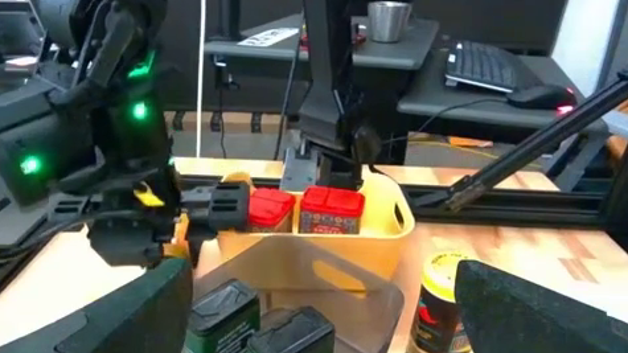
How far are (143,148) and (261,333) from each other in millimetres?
160

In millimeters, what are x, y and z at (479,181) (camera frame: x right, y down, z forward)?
(212, 8, 574)

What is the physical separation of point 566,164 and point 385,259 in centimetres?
117.6

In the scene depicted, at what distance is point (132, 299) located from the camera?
2.97 inches

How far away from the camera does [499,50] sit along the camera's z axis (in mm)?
1235

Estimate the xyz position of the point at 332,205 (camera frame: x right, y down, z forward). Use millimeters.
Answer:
(18, 31, 448)

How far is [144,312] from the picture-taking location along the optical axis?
74 mm

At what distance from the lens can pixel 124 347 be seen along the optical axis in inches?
2.62

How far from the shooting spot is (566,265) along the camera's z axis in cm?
52.7

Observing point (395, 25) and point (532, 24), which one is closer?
point (395, 25)

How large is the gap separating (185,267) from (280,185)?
528 mm

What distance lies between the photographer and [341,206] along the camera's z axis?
1.463ft

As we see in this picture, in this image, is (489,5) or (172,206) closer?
(172,206)

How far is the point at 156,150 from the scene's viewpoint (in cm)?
32.1

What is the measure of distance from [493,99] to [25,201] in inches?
34.47

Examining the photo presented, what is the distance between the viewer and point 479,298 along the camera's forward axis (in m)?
0.096

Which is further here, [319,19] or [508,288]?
[319,19]

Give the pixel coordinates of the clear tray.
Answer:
(362, 287)
